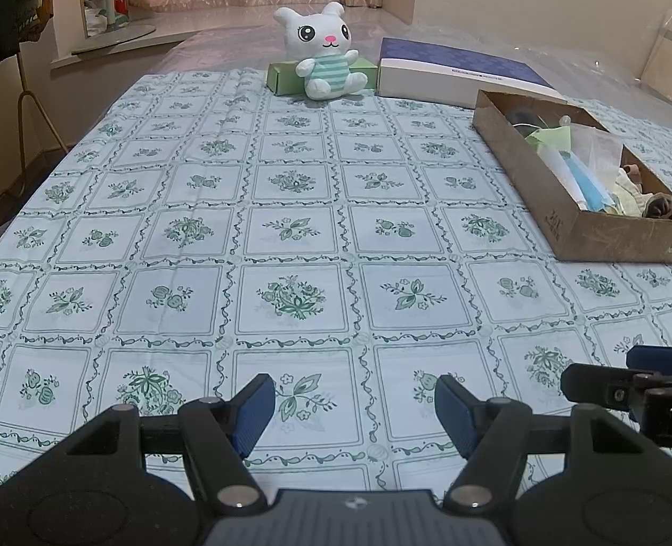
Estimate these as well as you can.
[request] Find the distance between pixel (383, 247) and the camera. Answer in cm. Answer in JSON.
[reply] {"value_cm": 36.1}
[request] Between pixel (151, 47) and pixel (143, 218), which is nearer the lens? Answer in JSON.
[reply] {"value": "pixel (143, 218)"}
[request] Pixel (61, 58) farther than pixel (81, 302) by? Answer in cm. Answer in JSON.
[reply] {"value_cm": 87.7}
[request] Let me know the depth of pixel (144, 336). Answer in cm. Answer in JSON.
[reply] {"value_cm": 27.5}
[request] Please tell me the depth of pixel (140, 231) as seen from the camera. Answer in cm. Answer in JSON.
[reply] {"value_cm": 36.2}
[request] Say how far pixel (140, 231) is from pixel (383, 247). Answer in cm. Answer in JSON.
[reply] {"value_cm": 23.9}
